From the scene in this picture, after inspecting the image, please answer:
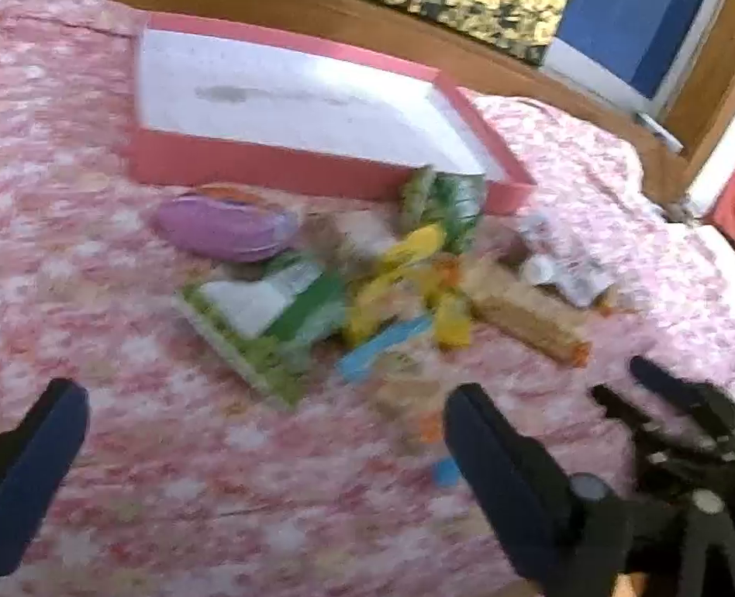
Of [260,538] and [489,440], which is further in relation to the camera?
[260,538]

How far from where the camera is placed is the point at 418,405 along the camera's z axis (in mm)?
222

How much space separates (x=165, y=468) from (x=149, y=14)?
12.76 inches

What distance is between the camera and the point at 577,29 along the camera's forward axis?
1.936ft

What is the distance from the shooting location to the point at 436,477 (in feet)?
0.657

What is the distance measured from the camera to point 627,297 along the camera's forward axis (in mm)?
401

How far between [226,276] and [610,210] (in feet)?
1.524

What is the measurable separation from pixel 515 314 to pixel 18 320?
0.277 m

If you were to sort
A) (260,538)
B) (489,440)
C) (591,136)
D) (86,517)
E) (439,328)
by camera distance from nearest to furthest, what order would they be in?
(489,440), (86,517), (260,538), (439,328), (591,136)

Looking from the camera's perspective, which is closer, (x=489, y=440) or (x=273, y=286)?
(x=489, y=440)

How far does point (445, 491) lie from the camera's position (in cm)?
19.8

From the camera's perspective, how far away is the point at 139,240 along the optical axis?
20.5cm

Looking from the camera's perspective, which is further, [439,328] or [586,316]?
[586,316]

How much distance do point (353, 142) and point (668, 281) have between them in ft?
1.317

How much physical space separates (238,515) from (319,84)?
0.340 meters

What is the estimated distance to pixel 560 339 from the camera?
1.016 ft

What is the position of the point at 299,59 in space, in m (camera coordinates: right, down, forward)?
(-0.051, -0.204, 0.367)

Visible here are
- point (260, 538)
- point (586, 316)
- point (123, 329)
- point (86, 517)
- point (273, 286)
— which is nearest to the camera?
point (86, 517)

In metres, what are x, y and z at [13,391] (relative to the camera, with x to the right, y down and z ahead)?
(-0.128, 0.039, 0.138)

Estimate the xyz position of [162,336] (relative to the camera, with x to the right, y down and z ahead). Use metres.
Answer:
(-0.084, 0.017, 0.184)

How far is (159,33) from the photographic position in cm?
30.0

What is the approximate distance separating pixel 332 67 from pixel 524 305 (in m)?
0.258

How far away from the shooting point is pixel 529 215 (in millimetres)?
395
